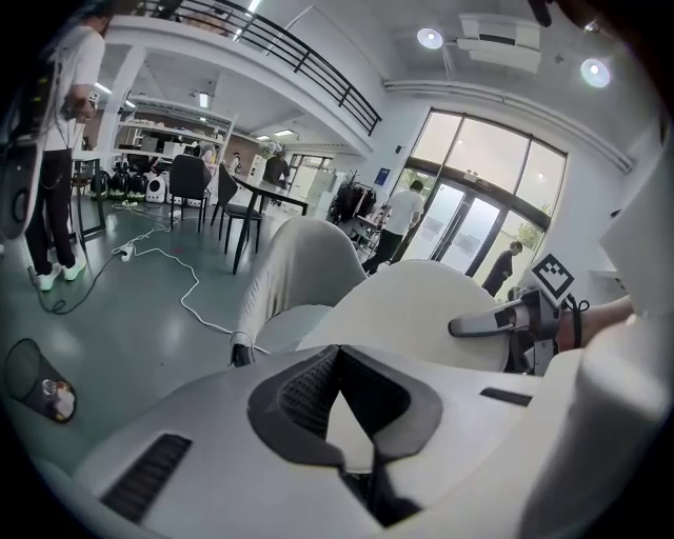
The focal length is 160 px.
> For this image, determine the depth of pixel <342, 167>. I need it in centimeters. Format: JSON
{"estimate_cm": 425.5}
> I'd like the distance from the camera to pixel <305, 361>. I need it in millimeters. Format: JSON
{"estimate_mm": 81}
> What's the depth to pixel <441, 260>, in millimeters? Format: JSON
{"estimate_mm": 3114}
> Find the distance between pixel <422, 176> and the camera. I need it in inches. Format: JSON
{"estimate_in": 125.6}
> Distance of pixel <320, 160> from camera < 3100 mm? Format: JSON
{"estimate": false}
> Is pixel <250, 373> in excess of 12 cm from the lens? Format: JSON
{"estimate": false}
